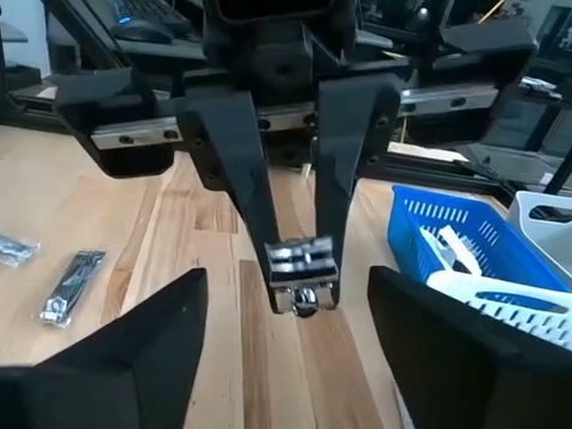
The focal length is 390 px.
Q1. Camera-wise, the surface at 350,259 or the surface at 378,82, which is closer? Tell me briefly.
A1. It's the surface at 378,82.

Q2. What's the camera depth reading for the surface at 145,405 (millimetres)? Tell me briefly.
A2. It's roughly 60 millimeters from the lens.

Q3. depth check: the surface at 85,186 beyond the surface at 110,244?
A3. yes

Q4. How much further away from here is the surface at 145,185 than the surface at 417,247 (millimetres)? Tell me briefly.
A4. Just about 72 millimeters.

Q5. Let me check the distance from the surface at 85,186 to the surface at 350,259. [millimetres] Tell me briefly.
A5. About 287 millimeters apart.

